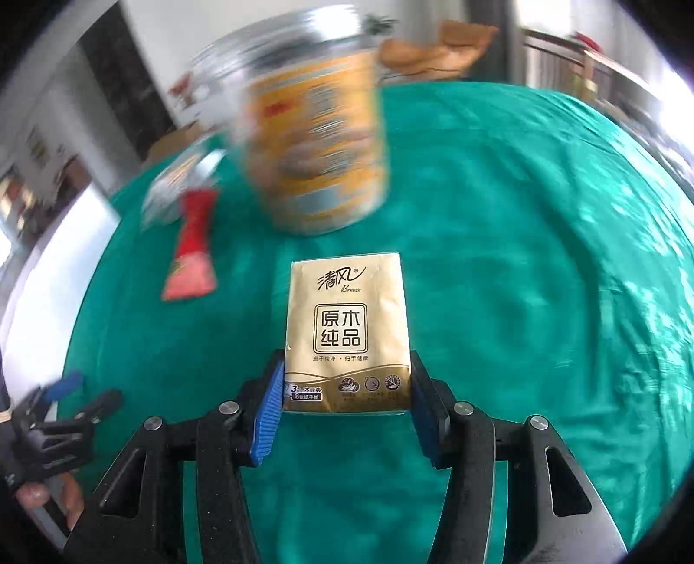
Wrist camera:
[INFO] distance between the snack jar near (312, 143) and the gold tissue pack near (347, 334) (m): 0.108
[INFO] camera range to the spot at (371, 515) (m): 0.086
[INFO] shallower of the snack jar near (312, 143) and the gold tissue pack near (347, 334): gold tissue pack
